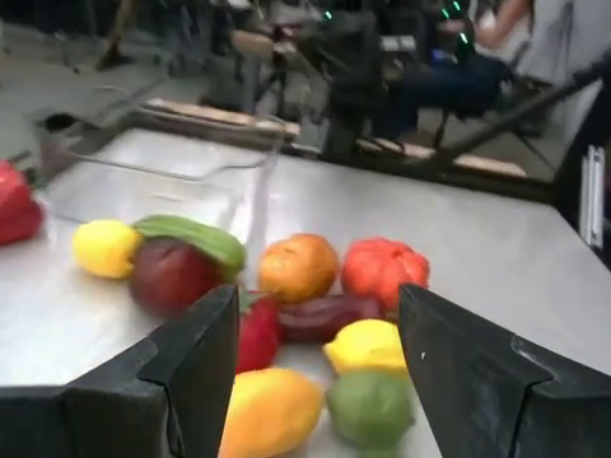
From the yellow lemon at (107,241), the jaws are off to the right as seen in the photo.
To place the cucumber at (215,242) at the yellow lemon, the robot would have to move it horizontally to the left in the image.
